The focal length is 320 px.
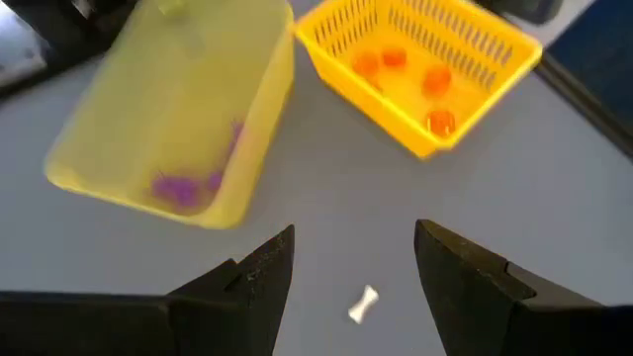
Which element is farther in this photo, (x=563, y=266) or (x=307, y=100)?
(x=307, y=100)

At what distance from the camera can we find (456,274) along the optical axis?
0.258 feet

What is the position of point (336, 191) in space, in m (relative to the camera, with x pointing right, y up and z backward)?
(0.014, -0.008, -0.260)

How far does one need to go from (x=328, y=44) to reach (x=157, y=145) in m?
0.18

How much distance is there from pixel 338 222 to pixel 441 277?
0.17 metres

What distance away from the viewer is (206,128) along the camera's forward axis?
287 mm

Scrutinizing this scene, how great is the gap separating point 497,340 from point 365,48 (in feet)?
0.95

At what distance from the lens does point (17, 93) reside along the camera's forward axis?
0.32 meters

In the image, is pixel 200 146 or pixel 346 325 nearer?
pixel 346 325

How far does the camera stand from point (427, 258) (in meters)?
0.09

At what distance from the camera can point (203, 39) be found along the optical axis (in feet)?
1.00

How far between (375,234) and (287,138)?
11.1cm

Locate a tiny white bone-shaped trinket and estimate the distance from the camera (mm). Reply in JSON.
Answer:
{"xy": [364, 305], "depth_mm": 225}

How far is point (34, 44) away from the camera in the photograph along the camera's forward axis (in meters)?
0.32

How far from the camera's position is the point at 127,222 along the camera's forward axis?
0.866ft

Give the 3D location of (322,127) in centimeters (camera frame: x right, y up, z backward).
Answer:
(0.3, 4.8, -28.2)

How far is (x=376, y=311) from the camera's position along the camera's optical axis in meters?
0.23
